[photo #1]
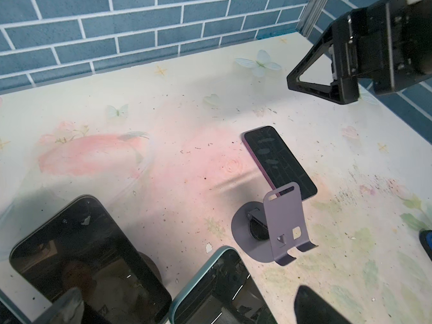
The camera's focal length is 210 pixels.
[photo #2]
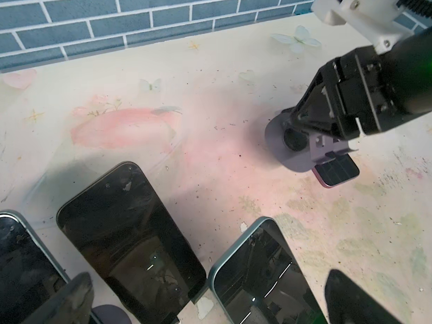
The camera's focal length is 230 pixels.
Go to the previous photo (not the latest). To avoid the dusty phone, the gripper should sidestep left.
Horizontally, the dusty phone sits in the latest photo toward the left.
